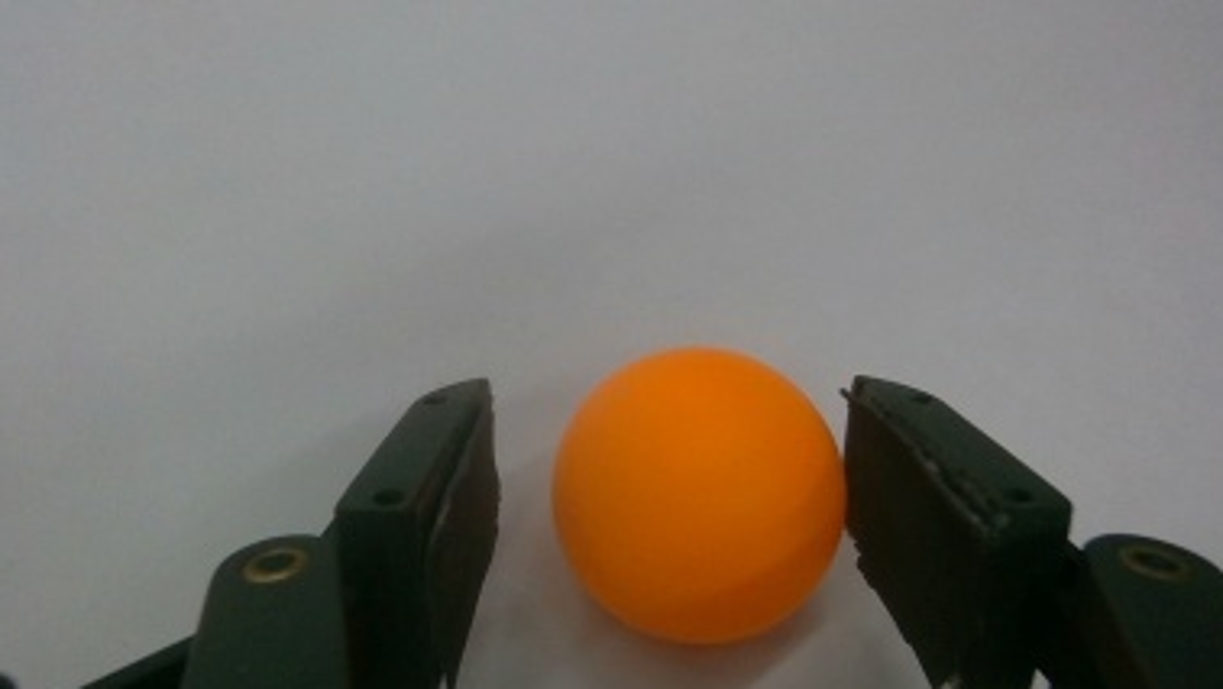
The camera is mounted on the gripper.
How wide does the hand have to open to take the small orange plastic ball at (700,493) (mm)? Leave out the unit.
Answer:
36
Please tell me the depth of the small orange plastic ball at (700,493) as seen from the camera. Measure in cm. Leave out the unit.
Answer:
8.3
